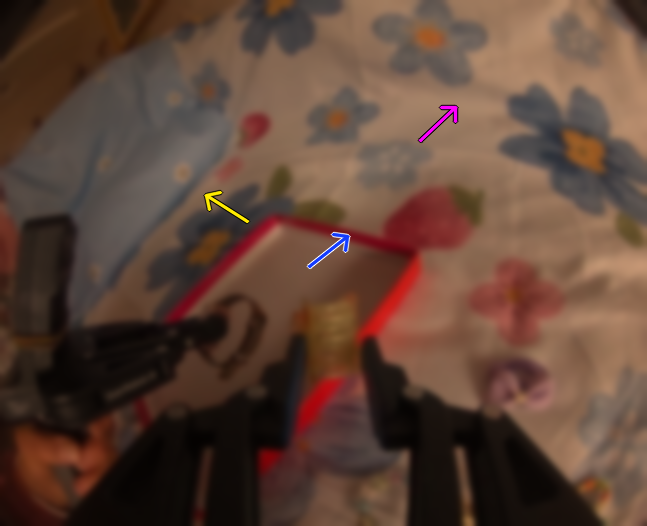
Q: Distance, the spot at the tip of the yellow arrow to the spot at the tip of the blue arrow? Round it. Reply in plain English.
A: roughly 0.39 m
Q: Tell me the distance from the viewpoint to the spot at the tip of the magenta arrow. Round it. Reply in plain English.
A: Approximately 0.34 m.
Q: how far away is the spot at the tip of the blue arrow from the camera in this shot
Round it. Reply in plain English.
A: Close to 0.28 m.
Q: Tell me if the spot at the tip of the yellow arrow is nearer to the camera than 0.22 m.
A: No.
